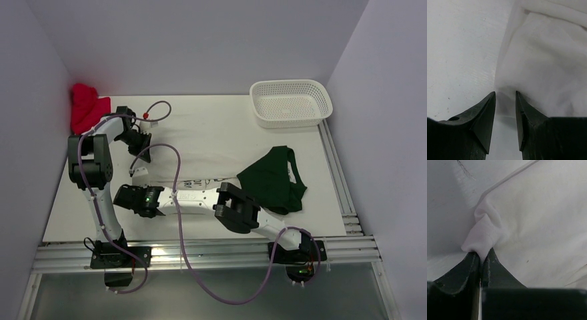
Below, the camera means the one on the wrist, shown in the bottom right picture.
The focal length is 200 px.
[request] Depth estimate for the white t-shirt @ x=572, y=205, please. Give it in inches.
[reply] 7 inches
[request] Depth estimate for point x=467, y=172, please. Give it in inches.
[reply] 4 inches
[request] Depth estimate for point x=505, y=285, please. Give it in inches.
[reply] 3 inches
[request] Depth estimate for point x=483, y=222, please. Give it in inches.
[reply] 5 inches
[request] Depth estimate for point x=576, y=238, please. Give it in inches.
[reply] 8 inches
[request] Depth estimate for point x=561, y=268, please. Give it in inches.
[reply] 8 inches
